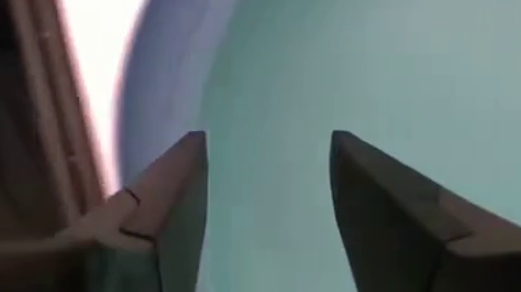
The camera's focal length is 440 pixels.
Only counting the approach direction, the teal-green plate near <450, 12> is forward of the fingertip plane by 8 centimeters.
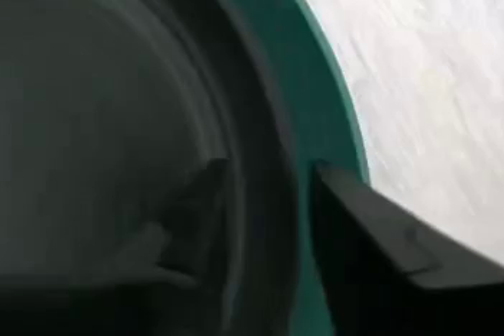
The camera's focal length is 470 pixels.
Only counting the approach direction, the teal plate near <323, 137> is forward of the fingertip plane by 3 centimeters.
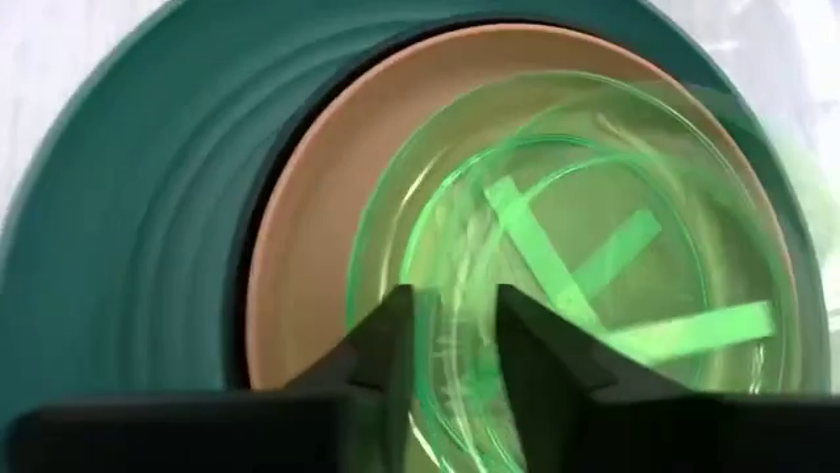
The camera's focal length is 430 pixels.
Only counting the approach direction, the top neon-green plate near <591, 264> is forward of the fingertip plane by 5 centimeters.
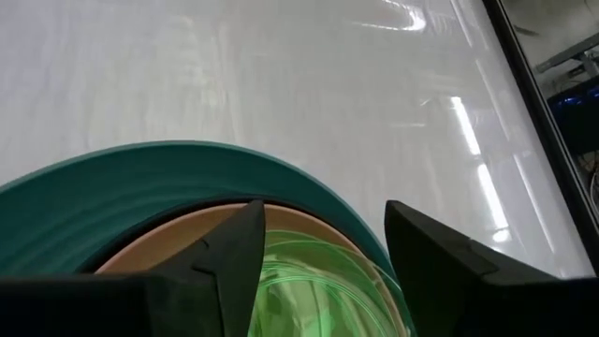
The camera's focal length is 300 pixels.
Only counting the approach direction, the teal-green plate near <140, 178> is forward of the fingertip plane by 5 centimeters.
